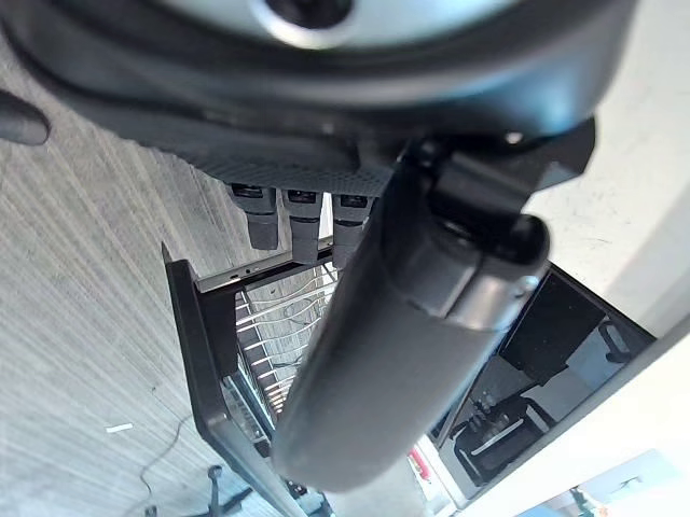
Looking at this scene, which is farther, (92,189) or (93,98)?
(92,189)

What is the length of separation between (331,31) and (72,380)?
1261mm

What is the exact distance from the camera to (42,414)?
95.9cm

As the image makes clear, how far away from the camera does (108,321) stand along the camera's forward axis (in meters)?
0.860

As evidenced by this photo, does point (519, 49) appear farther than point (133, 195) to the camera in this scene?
No

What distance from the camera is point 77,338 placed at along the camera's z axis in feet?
2.789

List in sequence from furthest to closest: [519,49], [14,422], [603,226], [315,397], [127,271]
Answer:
[14,422]
[127,271]
[603,226]
[315,397]
[519,49]

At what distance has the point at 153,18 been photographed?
0.124 ft

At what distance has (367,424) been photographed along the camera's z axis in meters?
0.066

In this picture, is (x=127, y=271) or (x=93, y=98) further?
(x=127, y=271)

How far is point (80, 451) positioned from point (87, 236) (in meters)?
0.918

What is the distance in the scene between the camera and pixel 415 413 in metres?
0.062

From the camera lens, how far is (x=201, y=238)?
0.821m

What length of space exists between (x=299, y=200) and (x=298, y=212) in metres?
0.013

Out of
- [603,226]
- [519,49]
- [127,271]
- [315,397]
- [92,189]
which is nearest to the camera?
[519,49]

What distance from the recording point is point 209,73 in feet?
0.139

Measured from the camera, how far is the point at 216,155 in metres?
0.061

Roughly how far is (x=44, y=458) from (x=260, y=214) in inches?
60.04

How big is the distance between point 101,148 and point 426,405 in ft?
2.573

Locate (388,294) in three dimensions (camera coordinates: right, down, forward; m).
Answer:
(0.004, 0.004, 0.052)

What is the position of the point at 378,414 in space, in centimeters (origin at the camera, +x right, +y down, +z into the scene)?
(0.4, 2.8, 6.4)

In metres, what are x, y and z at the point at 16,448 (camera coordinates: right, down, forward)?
(-1.076, 0.561, 0.992)

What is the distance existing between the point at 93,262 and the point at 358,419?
0.911 m
